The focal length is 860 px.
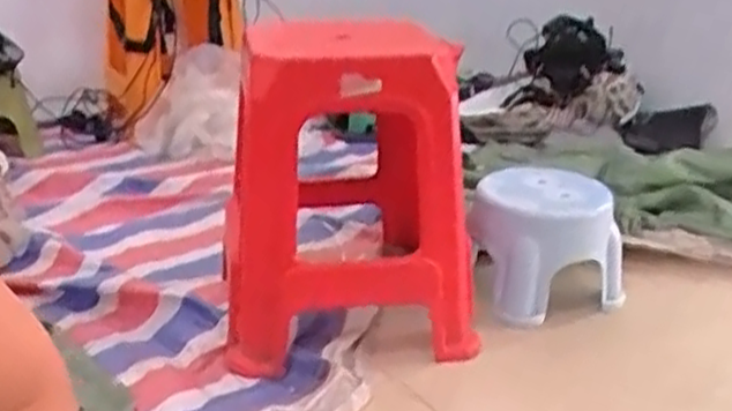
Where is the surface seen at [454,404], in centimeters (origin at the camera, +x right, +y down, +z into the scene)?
(12.2, 27.4, 118.4)

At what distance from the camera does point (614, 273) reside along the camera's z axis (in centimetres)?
133.3

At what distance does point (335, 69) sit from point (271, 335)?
15.92 inches

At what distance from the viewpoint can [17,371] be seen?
0.905 feet

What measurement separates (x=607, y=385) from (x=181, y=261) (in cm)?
77.7

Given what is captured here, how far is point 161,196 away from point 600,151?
88.1 centimetres

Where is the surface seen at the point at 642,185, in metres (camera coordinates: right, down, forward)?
(0.529, -0.039, 1.654)

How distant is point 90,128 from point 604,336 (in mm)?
1270

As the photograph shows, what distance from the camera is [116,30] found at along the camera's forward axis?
1922 millimetres

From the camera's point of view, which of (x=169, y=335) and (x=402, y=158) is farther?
(x=169, y=335)

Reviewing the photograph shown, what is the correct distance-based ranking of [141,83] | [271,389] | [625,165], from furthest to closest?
[141,83] > [625,165] > [271,389]

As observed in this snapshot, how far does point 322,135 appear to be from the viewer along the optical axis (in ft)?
6.269

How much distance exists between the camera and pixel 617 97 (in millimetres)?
1689

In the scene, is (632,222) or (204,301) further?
(632,222)

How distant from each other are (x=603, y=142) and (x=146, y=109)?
979 mm

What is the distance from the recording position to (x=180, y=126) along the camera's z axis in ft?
6.115

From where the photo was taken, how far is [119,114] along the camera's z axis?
1.935m

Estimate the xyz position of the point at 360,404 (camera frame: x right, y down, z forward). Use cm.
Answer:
(-0.8, 29.3, 126.2)

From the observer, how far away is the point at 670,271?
5.108 ft

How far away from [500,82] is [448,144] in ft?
1.811

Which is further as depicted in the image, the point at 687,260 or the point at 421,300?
the point at 687,260

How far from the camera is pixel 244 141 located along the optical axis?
1237mm

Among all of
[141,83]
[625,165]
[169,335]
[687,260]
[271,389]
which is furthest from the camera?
[141,83]
